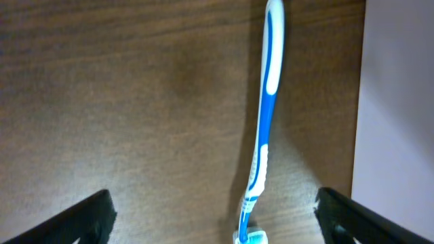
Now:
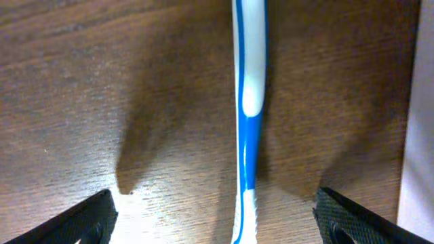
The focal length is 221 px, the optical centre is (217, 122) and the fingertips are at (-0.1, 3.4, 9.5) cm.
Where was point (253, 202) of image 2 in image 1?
[266, 155]
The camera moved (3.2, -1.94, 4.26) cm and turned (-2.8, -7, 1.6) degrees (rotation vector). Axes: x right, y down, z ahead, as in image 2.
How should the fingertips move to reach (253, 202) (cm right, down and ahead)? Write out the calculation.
Same point in image 1: (266, 155)
Lens distortion: small
Corrected for the turn = (266, 155) rotated by (2.8, 7, -1.6) degrees = (296, 143)
Parallax in y = 143 - 202 = -59 px
Pixels from centre = 143 - 122 = 21 px
Depth = (focal length * move down - pixels from centre * move ahead) / parallax = (221 * (-1.94) - 21 * 4.26) / (-59) = (-428.74 - 89.46) / (-59) = -518.2 / (-59) = 8.8 cm
Right of the camera = (x - centre x) * depth / focal length = (253 - 217) * 8.8 / 221 = 1.4 cm
Down from the camera = (y - centre y) * depth / focal length = (202 - 122) * 8.8 / 221 = 3.2 cm
From the fingertips = (right, down, depth) - fingertips = (1.4, 3.2, 8.8) - (-0.1, 3.4, 9.5) = (1.5, -0.2, -0.7) cm
Would closing now pinch that exact spot? yes
